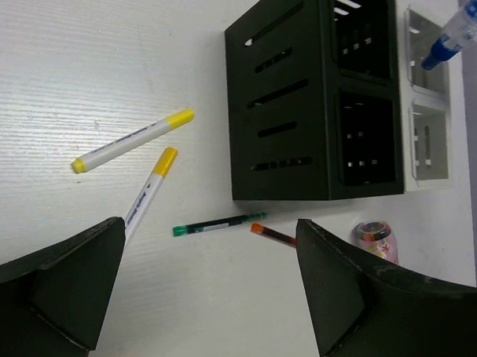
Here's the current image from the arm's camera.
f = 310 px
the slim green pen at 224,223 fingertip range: 178 millimeters
